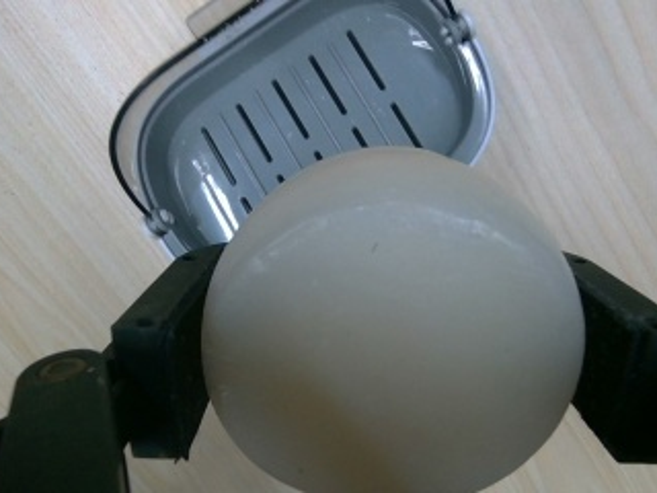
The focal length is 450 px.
The image puts the surface at (255, 399) at a depth of 76 mm.
In this image, the depth of the surface at (183, 171) is roughly 171 mm.
In camera coordinates, the surface at (432, 107) has a depth of 179 mm.
Compared with the surface at (600, 350), the surface at (501, 161) is farther from the lens by 126 mm.
The camera depth at the surface at (563, 276) is 71 mm.
The actual distance between the surface at (46, 111) and the surface at (432, 107) is close to 168 mm.
The distance separating the surface at (501, 161) and the surface at (600, 350) is roughly 141 mm.
